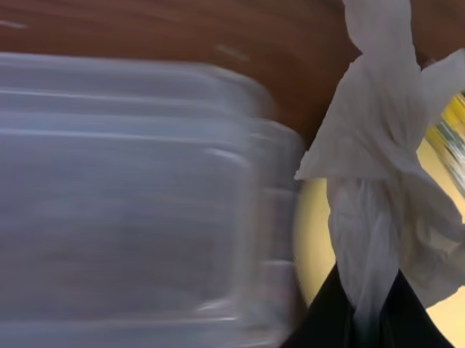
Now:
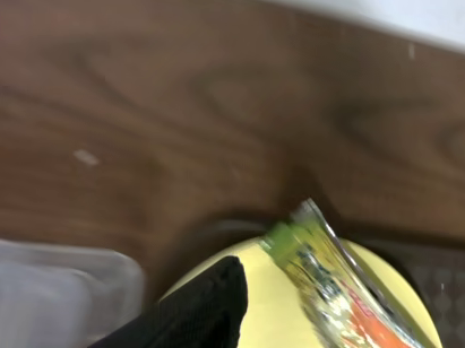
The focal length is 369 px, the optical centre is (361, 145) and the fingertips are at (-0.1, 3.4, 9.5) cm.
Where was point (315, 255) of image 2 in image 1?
[447, 122]
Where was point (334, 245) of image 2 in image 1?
out of view
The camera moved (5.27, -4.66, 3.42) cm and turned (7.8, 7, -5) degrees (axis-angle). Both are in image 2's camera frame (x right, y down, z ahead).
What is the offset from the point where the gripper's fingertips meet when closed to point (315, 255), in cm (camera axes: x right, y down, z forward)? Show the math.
Same point in image 1: (447, 122)
Lens distortion: small
Corrected for the turn = (447, 122) rotated by (-7.8, -7, 5) degrees = (400, 178)
Parallax in x = 400 − 315 = 85 px
Pixels from centre = 400 − 361 = 39 px
Depth = (focal length × move right − pixels from centre × move ahead) / parallax = (369 × 5.27 − 39 × 3.42) / 85 = (1944.63 − 133.38) / 85 = 1811.25 / 85 = 21.3 cm
Right of the camera = (x − centre x) × depth / focal length = (315 − 361) × 21.3 / 369 = -2.7 cm
Down from the camera = (y − centre y) × depth / focal length = (255 − 145) × 21.3 / 369 = 6.3 cm
Offset = (right, down, depth) − fingertips = (-2.7, 6.3, 21.3) − (-0.1, 3.4, 9.5) = (-2.6, 2.9, 11.8) cm
Between the fingers? no
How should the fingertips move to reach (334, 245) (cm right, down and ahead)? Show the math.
Same point in image 1: out of view, so can't triangulate
Estimated depth ≈ 21.4 cm
Right of the camera = (x − centre x) × depth / focal length = (334 − 361) × 21.4 / 369 = -1.6 cm
Down from the camera = (y − centre y) × depth / focal length = (245 − 145) × 21.4 / 369 = 5.8 cm
Offset = (right, down, depth) − fingertips = (-1.6, 5.8, 21.4) − (-0.1, 3.4, 9.5) = (-1.5, 2.4, 11.9) cm
Between the fingers? no
